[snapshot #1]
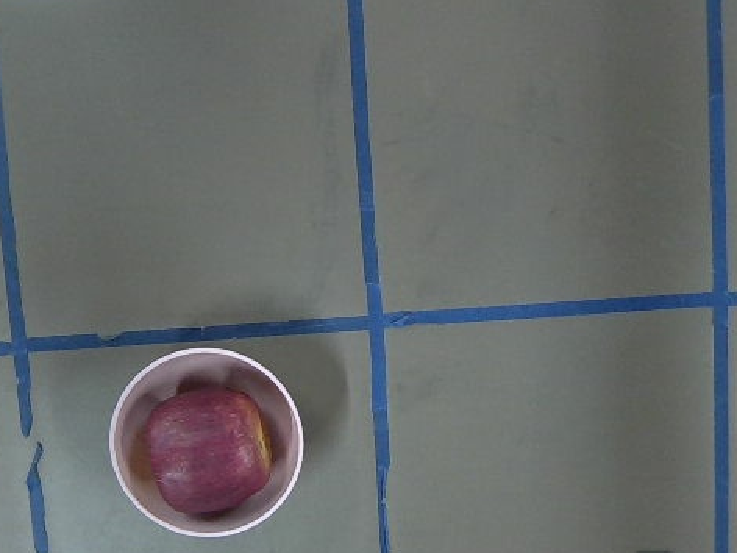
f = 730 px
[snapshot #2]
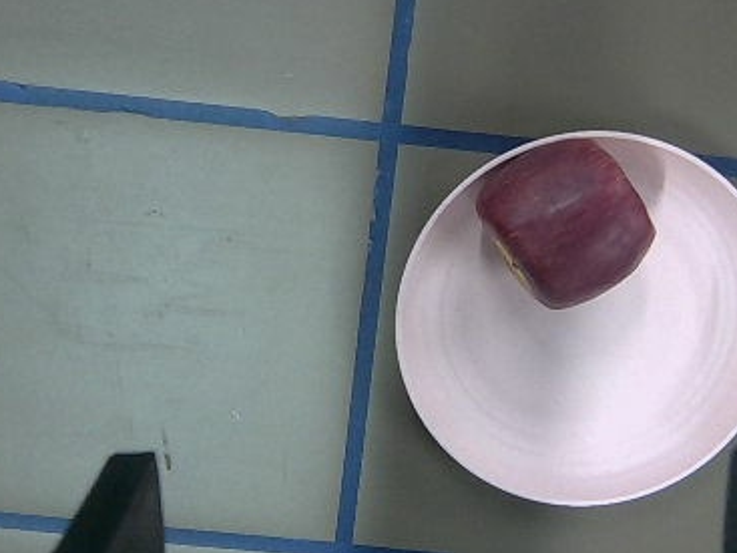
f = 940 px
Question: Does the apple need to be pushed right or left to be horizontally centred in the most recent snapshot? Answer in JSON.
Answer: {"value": "left"}

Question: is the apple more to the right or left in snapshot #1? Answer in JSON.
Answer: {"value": "left"}

